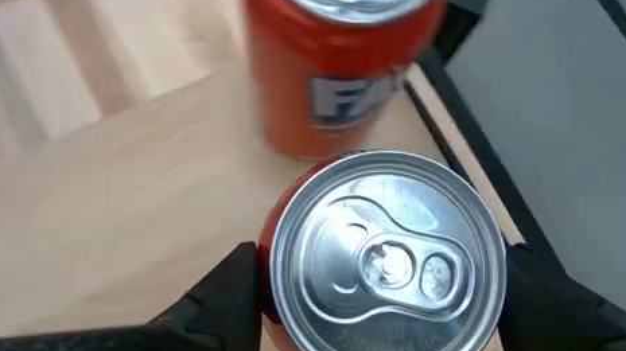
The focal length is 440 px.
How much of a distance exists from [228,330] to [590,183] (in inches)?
55.80

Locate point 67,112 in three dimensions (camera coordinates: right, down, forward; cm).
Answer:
(-19.3, -5.0, 36.0)

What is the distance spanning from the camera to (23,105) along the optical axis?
35.7 cm

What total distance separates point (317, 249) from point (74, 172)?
0.16 meters

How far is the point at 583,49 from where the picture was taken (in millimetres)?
1331

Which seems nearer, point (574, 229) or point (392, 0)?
point (392, 0)

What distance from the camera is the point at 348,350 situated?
87 millimetres

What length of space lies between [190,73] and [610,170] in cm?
131.3

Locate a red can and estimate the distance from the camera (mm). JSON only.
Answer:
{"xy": [383, 272], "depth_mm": 91}

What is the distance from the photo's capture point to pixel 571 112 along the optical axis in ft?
4.18

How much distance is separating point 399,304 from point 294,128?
0.330 feet

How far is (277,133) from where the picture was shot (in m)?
0.19

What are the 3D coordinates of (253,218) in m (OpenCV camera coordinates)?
(-0.028, 0.021, 0.212)

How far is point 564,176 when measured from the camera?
122.2 cm

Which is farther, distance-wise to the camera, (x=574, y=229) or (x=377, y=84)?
(x=574, y=229)

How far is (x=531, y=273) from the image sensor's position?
0.279ft

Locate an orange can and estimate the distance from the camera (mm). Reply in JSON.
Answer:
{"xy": [338, 49], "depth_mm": 124}

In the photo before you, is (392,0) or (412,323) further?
(392,0)

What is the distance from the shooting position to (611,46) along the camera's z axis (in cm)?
134.2
